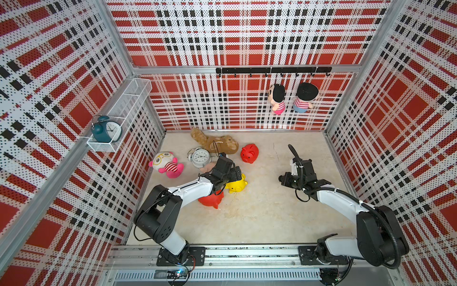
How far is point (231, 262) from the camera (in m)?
0.742
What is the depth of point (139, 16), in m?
0.747
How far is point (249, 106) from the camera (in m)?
1.136
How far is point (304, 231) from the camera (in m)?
0.822
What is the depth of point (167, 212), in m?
0.455
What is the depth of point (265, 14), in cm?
74.4
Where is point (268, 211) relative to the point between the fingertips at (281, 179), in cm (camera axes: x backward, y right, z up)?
3.3, -7.8, -15.7
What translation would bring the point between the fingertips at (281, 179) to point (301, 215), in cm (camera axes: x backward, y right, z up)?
4.6, 8.8, -16.9
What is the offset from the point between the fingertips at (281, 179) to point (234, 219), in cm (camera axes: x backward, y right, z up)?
5.2, -24.5, -18.9
